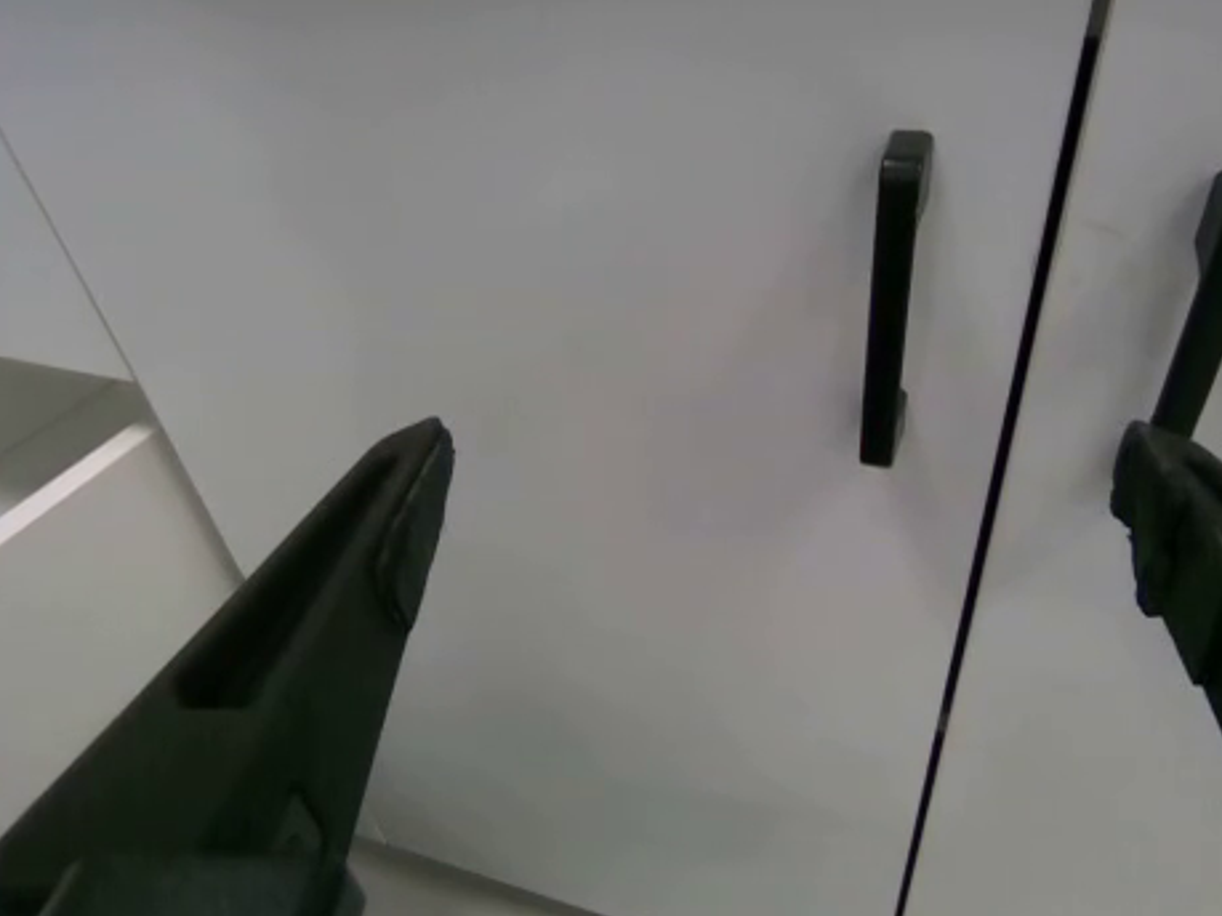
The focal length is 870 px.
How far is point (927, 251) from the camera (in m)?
0.248
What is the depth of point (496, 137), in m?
0.266
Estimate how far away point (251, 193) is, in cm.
30.9
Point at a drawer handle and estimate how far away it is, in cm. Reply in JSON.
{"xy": [906, 163], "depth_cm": 21.5}
